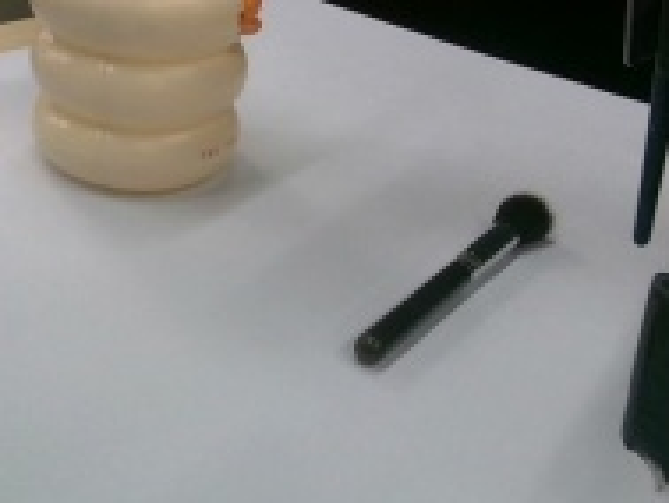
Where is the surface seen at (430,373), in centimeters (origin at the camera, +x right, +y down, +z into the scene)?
(3.3, 4.4, 28.7)

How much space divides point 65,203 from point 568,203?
10.04 inches

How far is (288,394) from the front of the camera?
262 mm

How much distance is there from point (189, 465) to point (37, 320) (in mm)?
85

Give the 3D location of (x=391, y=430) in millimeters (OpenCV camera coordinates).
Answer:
(17, 59, 259)

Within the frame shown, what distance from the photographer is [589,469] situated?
10.40 inches

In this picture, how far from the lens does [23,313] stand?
0.27m

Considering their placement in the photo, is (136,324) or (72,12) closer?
(136,324)

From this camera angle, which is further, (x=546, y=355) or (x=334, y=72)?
(x=334, y=72)

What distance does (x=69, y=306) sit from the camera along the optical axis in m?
0.28

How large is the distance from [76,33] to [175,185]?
8.2 centimetres

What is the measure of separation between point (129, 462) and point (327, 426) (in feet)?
0.22

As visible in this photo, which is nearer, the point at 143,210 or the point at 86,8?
the point at 86,8

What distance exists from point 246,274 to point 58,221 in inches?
3.40

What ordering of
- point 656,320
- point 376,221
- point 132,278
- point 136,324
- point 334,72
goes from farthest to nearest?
point 334,72, point 376,221, point 132,278, point 136,324, point 656,320

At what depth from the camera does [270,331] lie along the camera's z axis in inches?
11.37

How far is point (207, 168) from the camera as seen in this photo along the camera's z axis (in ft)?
1.18

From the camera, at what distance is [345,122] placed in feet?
1.53

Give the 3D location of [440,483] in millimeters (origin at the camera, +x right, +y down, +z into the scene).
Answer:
(31, 71, 244)

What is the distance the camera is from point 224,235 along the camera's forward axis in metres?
0.34

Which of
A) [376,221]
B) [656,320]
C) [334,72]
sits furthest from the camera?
[334,72]

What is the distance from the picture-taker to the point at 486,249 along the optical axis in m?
0.35

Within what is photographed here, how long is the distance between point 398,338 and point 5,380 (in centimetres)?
14.0
